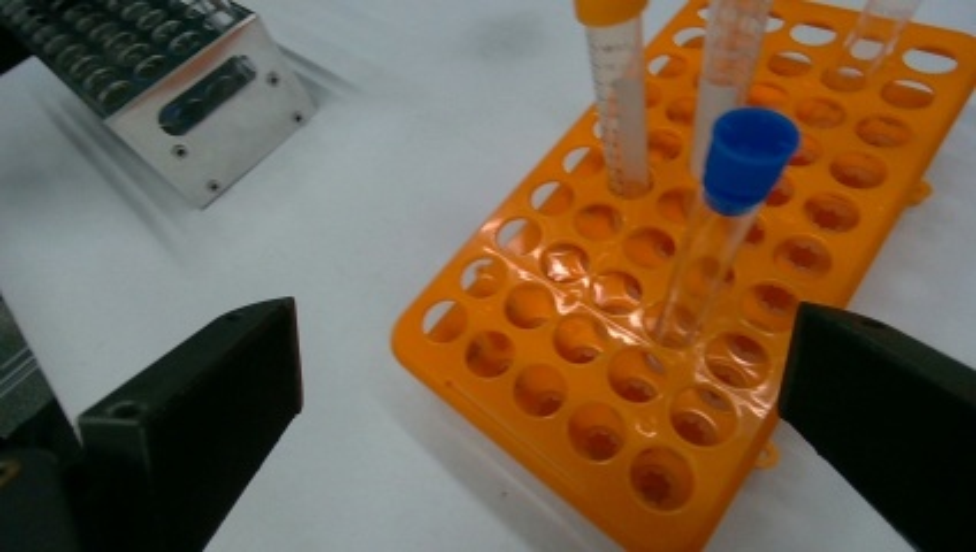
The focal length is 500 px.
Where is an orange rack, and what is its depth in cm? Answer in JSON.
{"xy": [636, 419], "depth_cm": 15.4}
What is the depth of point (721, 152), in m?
0.10
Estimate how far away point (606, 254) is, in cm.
18.5
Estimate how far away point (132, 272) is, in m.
0.30
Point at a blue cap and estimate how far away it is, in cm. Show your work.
Position in the image: (753, 134)
Edge pixels: (738, 213), (761, 109)
Span in the image = √((761 - 738)² + (213 - 109)²) = 107 px
True span ≈ 2.2 cm
Distance from the camera = focal length × true span / span in the image = 500 × 2.2 / 107 = 10.3 cm
